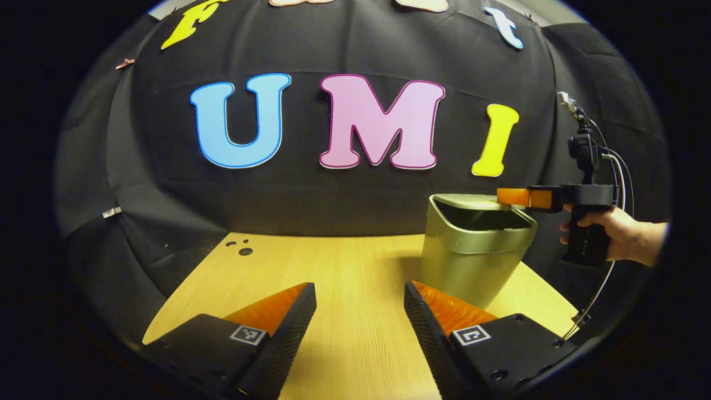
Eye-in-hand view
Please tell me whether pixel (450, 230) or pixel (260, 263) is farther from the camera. Pixel (260, 263).
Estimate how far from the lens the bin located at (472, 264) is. Roughly 31.7 cm.
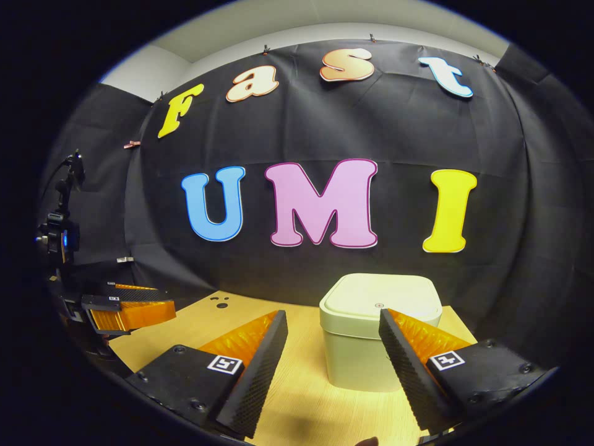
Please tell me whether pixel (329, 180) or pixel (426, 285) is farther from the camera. Pixel (329, 180).
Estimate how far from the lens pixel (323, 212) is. Roughly 59.8 cm.
